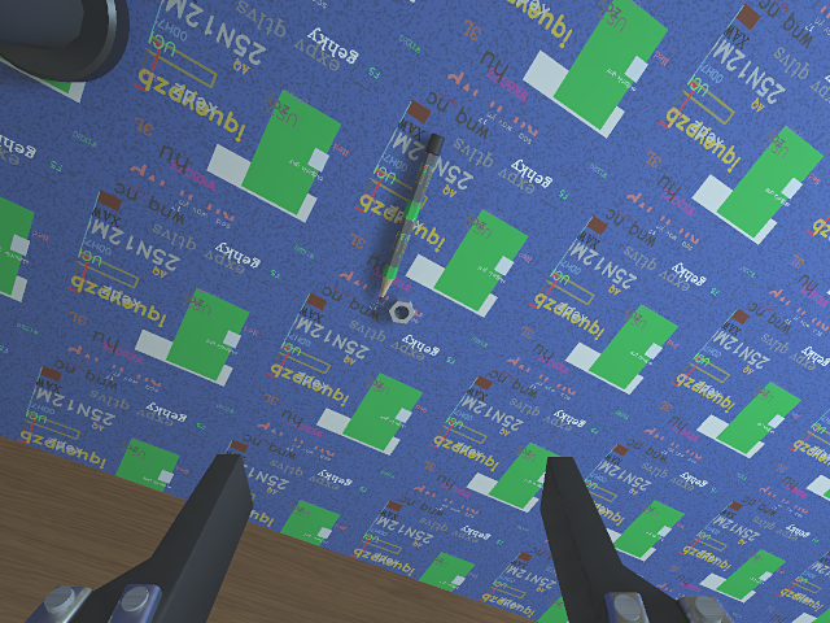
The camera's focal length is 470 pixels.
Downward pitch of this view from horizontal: 66 deg
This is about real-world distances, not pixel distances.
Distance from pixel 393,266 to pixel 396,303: 32 millimeters
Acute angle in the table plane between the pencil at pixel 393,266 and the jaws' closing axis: 69 deg
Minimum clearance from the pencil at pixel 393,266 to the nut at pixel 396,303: 9 millimeters
